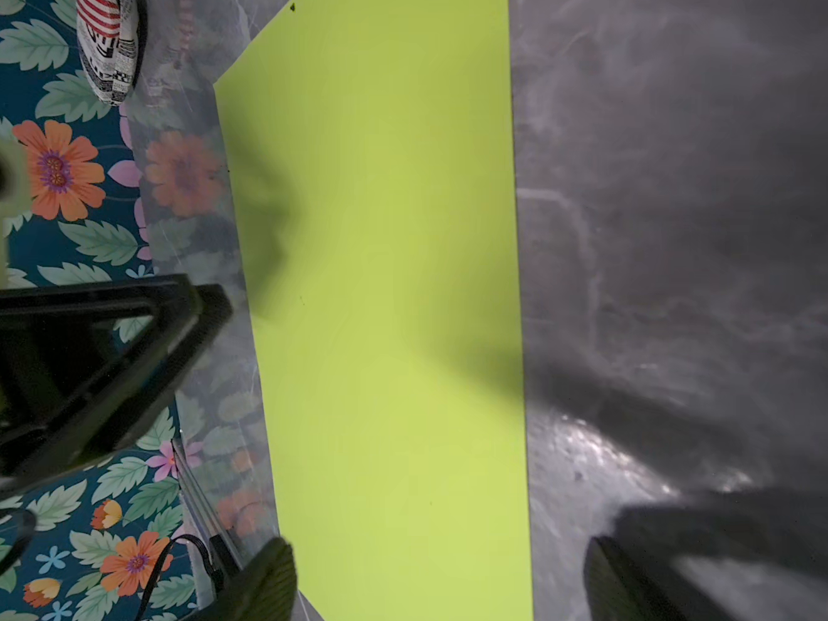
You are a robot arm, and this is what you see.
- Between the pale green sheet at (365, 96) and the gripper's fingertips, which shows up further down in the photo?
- the gripper's fingertips
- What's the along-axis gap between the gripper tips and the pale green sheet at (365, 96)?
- 89 millimeters
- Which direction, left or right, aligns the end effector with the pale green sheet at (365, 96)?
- left
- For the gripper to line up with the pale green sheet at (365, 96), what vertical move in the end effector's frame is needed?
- up: 88 millimeters
